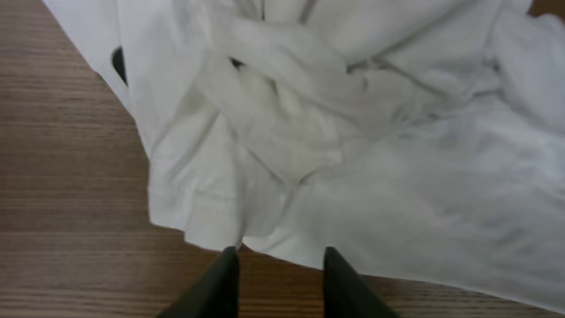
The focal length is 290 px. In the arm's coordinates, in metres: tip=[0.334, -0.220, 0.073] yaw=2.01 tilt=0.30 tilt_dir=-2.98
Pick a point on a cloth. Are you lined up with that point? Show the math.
Cloth: pixel (350, 123)
Spot straight below the gripper: (270, 192)
Offset right in the image ≈ 0.045 m
Offset up in the image ≈ 0.043 m
Image right, in the arm's axes = (cos(yaw), sin(yaw)) = (cos(2.01), sin(2.01)) = (-0.425, 0.905)
Image up, in the arm's axes = (-sin(yaw), cos(yaw)) = (-0.905, -0.425)
Move = offset right * image right + offset up * image up = 0.045 * (-0.425, 0.905) + 0.043 * (-0.905, -0.425) = (-0.058, 0.022) m
Goal = tip + move = (0.334, -0.220) + (-0.058, 0.022) = (0.276, -0.198) m
Distance to move = sqrt((-0.058)^2 + 0.022^2) = 0.062 m
Lined up (within 0.02 m)? 0.062 >= 0.02, so no
